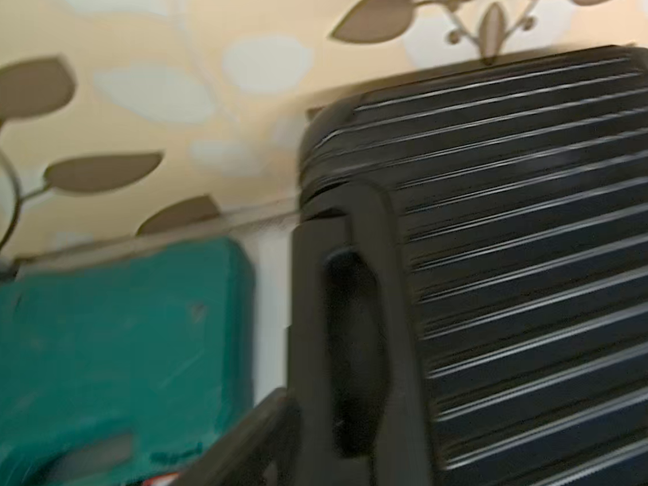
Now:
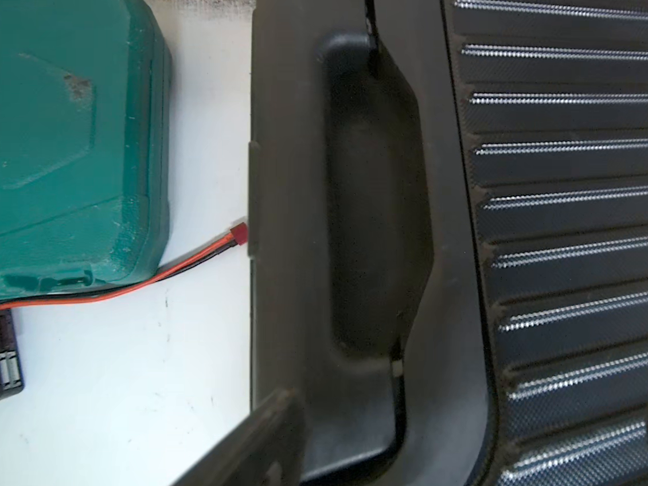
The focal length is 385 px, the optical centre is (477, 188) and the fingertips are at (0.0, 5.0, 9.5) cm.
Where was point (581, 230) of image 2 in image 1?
[494, 341]
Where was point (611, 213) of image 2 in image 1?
[516, 324]
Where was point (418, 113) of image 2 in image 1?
[379, 287]
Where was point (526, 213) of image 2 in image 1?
[453, 337]
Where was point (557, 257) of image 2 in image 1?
[476, 363]
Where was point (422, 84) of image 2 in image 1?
[375, 265]
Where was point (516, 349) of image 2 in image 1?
[450, 433]
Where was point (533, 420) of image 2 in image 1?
[462, 484]
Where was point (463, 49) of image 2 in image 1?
[407, 239]
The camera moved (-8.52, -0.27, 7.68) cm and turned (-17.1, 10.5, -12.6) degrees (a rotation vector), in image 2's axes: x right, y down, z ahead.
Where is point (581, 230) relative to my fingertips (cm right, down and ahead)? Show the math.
In image 1: (494, 341)
Lens distortion: small
Corrected for the turn = (494, 341) rotated by (17.1, -10.5, 12.6) degrees = (404, 213)
Disparity in x = 404 - 581 = -177 px
Pixels from centre = 404 - 477 = -73 px
Depth = (focal length × move right - pixels from centre × move ahead) / disparity = (385 × (-8.52) - (-73) × 7.68) / (-177) = (-3280.2 - (-560.64)) / (-177) = -2719.56 / (-177) = 15.4 cm
Right of the camera = (x - centre x) × depth / focal length = (581 - 477) × 15.4 / 385 = 4.2 cm
Down from the camera = (y - centre y) × depth / focal length = (230 - 188) × 15.4 / 385 = 1.7 cm
Offset = (right, down, depth) - fingertips = (4.2, 1.7, 15.4) - (0.0, 5.0, 9.5) = (4.2, -3.3, 5.9) cm
Is that point where the fingertips would close? no
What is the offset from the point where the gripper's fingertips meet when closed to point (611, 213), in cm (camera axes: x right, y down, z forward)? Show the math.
In image 1: (516, 324)
Lens distortion: small
Corrected for the turn = (516, 324) rotated by (17.1, -10.5, 12.6) degrees = (428, 202)
Disparity in x = 428 - 611 = -183 px
Pixels from centre = 428 - 477 = -49 px
Depth = (focal length × move right - pixels from centre × move ahead) / disparity = (385 × (-8.52) - (-49) × 7.68) / (-183) = (-3280.2 - (-376.32)) / (-183) = -2903.88 / (-183) = 15.9 cm
Right of the camera = (x - centre x) × depth / focal length = (611 - 477) × 15.9 / 385 = 5.5 cm
Down from the camera = (y - centre y) × depth / focal length = (213 - 188) × 15.9 / 385 = 1.0 cm
Offset = (right, down, depth) - fingertips = (5.5, 1.0, 15.9) - (0.0, 5.0, 9.5) = (5.5, -4.0, 6.4) cm
Is that point where the fingertips would close? no
